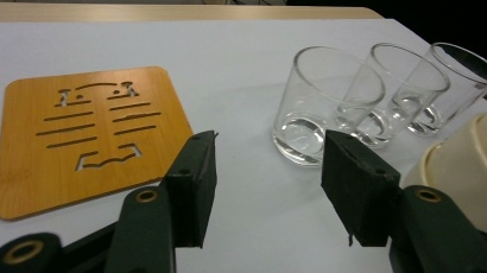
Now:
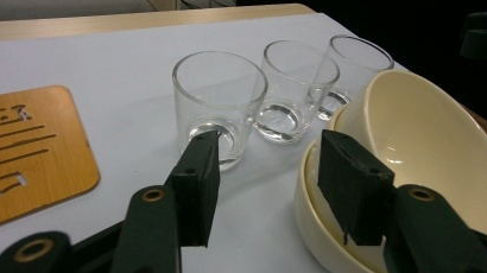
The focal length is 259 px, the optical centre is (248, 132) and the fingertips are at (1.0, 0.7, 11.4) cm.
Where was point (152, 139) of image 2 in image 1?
[245, 127]
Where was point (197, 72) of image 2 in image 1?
[317, 65]
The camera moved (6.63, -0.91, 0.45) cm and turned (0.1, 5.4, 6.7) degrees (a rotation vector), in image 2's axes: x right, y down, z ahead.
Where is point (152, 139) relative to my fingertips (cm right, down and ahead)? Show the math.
Match in image 1: (245, 127)
Lens distortion: small
Without the rotation = (245, 127) rotated by (-0.1, -5.4, -6.7) degrees = (220, 129)
Shift in x = 220 − 152 = 68 px
Pixels from centre = 220 − 248 = -28 px
Depth = (focal length × move right − pixels from centre × move ahead) ÷ shift = (259 × 6.63 − (-28) × 0.45) ÷ 68 = (1717.17 − (-12.6)) ÷ 68 = 1729.77 ÷ 68 = 25.4 cm
Right of the camera = (x − centre x) × depth ÷ focal length = (152 − 248) × 25.4 ÷ 259 = -9.4 cm
Down from the camera = (y − centre y) × depth ÷ focal length = (139 − 132) × 25.4 ÷ 259 = 0.7 cm
From the fingertips = (right, down, depth) − fingertips = (-9.4, 0.7, 25.4) − (1.0, 0.7, 11.4) = (-10.4, 0.0, 14.0) cm
Between the fingers? no
